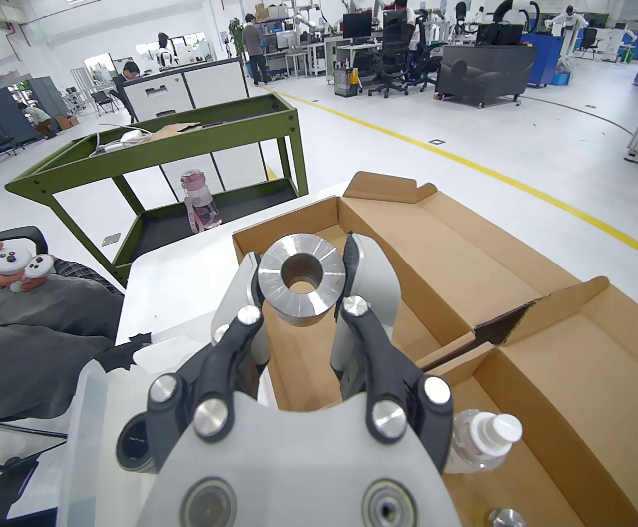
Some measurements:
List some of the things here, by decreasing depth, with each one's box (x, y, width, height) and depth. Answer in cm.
black office chair: [91, 91, 24, 25]; 486.1 cm
cardboard box: [255, 3, 14, 19]; 469.8 cm
cardboard box: [55, 116, 18, 14]; 451.6 cm
computer monitor: [343, 13, 29, 25]; 357.3 cm
black office chair: [406, 15, 40, 77]; 351.4 cm
black office chair: [368, 11, 46, 87]; 351.1 cm
pink water bottle: [181, 169, 41, 64]; 86.9 cm
green metal cart: [5, 93, 303, 193]; 56.1 cm
cardboard box: [234, 178, 240, 233]; 31.1 cm
clear plastic bottle: [444, 409, 78, 65]; 14.0 cm

